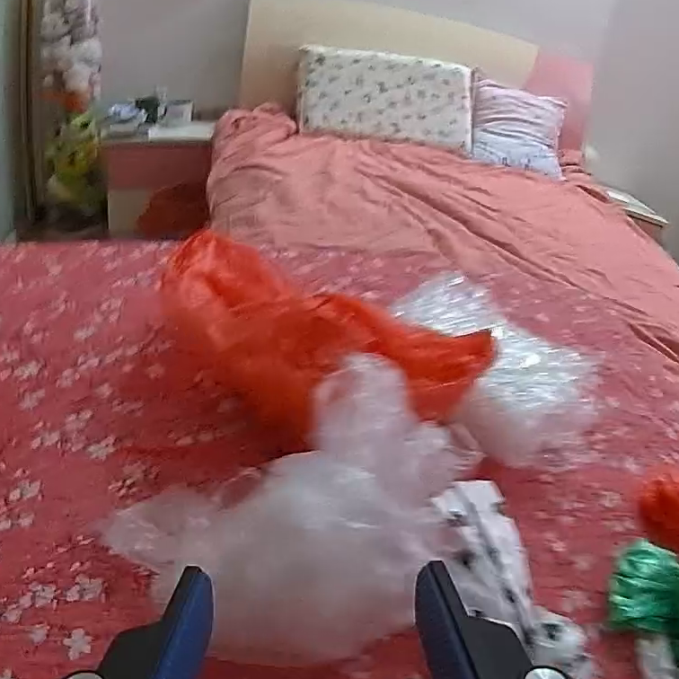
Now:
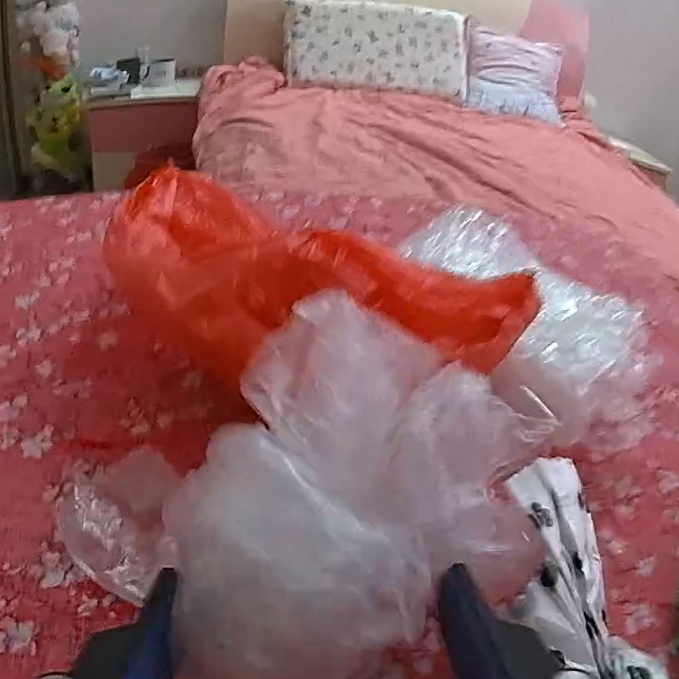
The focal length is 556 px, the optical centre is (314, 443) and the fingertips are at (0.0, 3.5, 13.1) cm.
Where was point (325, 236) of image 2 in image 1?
[337, 300]
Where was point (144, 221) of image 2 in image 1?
[190, 276]
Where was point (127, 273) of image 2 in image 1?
[182, 320]
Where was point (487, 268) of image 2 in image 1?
[461, 326]
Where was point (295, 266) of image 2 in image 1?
[315, 322]
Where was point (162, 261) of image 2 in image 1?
[211, 313]
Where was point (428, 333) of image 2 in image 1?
[412, 375]
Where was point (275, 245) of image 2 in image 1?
[298, 305]
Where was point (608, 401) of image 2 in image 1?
[557, 434]
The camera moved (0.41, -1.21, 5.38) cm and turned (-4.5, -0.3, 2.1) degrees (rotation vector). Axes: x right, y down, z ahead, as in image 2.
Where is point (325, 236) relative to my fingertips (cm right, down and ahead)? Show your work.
In image 1: (337, 300)
Lens distortion: too large to triangulate
Depth by eye ~ 16.6 cm
Right of the camera ~ 0.3 cm
Down from the camera ~ -6.5 cm
Offset = (right, down, depth) - fingertips = (0.3, -6.5, 16.6) - (0.0, 3.5, 13.1) = (0.3, -10.0, 3.5) cm
If I closed now, would that point be between the fingertips? no
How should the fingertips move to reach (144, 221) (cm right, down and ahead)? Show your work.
In image 1: (190, 276)
Lens distortion: too large to triangulate
Depth by eye ~ 19.3 cm
Right of the camera ~ -6.5 cm
Down from the camera ~ -8.5 cm
Offset = (right, down, depth) - fingertips = (-6.5, -8.5, 19.3) - (0.0, 3.5, 13.1) = (-6.5, -12.0, 6.2) cm
If I closed now, would that point be between the fingertips? no
